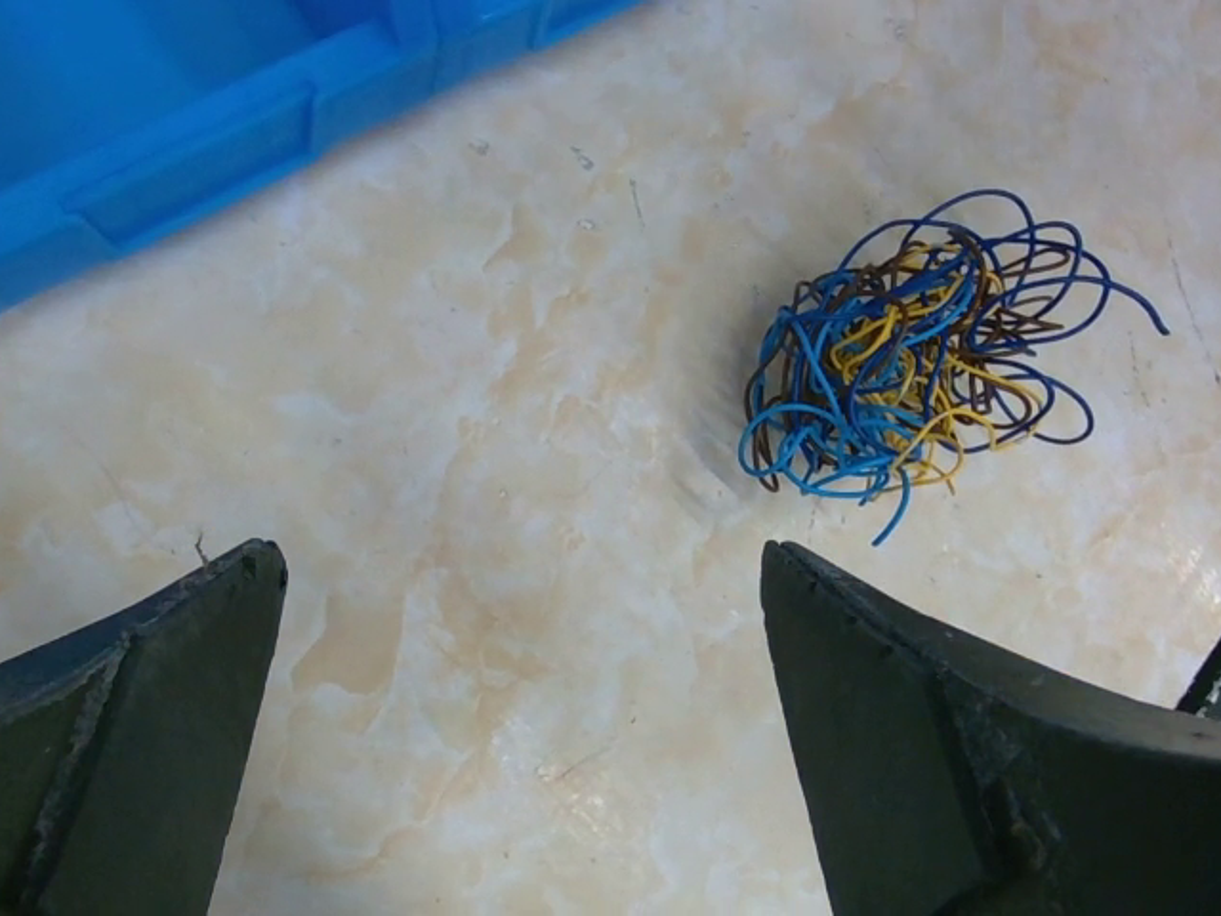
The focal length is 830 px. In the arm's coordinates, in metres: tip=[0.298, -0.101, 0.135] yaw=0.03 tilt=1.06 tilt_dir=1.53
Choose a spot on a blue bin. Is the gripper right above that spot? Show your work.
Blue bin: pixel (25, 132)
Where the gripper would land: (470, 585)
Gap right in the picture ≈ -0.146 m
Gap up in the picture ≈ 0.141 m
Picture right, in the arm's axes = (cos(yaw), sin(yaw)) = (cos(0.03), sin(0.03)) = (1.000, 0.030)
Picture up, in the arm's axes = (-sin(yaw), cos(yaw)) = (-0.030, 1.000)
Move = gap right × picture right + gap up × picture up = -0.146 × (1.000, 0.030) + 0.141 × (-0.030, 1.000) = (-0.150, 0.137) m
Goal = tip + move = (0.298, -0.101) + (-0.150, 0.137) = (0.148, 0.036) m
Length of the move = √((-0.150)² + 0.137²) = 0.203 m
Lined up (within 0.02 m)? 0.203 ≥ 0.02, so no
